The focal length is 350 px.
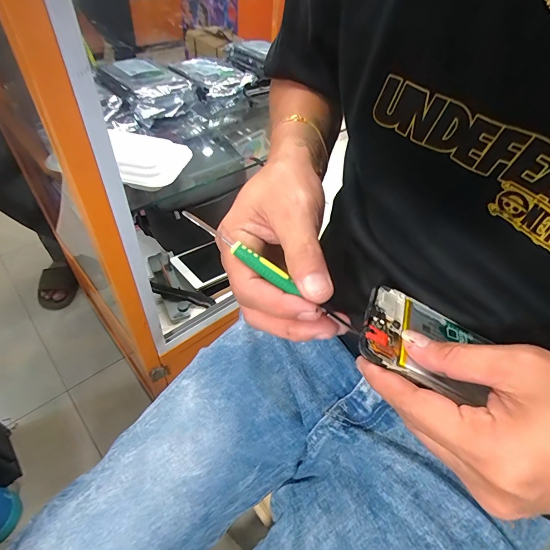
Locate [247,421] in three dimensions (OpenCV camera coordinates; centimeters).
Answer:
(-2.5, 13.4, 32.3)

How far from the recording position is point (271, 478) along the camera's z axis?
338 millimetres

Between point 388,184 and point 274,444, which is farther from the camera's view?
point 274,444

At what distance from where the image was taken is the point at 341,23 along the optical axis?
245 mm

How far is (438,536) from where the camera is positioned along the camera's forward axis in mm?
256

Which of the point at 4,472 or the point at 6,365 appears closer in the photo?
the point at 4,472

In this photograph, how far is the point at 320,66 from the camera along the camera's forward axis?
345mm

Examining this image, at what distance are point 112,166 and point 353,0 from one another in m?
0.295

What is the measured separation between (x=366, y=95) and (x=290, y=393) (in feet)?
0.854

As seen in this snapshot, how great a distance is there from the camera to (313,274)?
0.196m

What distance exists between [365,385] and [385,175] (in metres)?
0.169

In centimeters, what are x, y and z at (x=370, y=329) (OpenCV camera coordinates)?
(5.9, 3.4, 21.8)

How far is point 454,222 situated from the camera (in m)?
0.239

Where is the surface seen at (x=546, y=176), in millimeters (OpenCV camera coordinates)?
(147, -53, 191)

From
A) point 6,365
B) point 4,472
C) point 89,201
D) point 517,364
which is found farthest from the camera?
point 6,365

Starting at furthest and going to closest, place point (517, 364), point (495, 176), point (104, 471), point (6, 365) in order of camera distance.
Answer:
1. point (6, 365)
2. point (104, 471)
3. point (495, 176)
4. point (517, 364)

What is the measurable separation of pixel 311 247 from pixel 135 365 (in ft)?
2.902

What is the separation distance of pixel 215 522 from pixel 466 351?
10.61 inches

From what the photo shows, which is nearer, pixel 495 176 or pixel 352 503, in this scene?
pixel 495 176

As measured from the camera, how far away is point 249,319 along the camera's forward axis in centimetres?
21.8

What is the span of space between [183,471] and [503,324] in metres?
0.276

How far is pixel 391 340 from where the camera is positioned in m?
0.218

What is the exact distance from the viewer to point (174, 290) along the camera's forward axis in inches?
26.97
